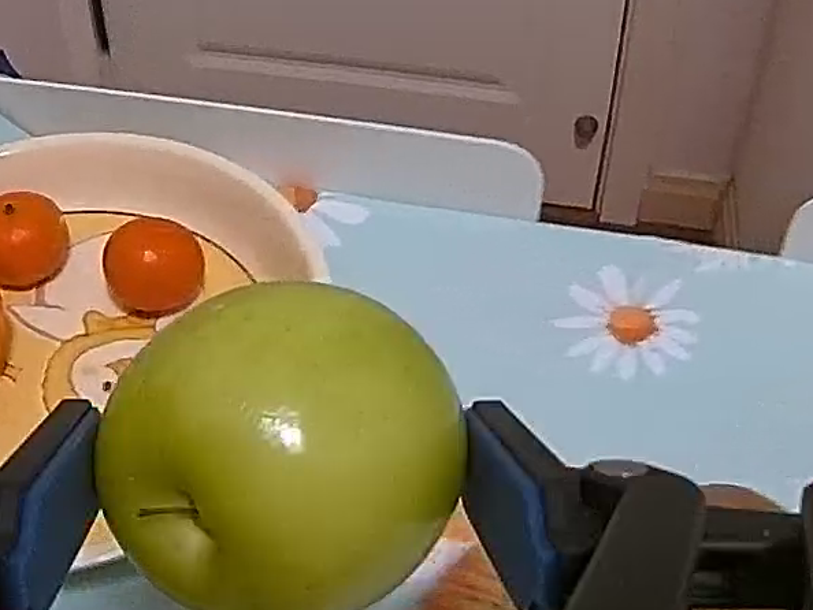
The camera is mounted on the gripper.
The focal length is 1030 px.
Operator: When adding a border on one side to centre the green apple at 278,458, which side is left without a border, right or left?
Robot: right
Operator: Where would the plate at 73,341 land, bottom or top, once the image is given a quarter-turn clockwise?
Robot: top
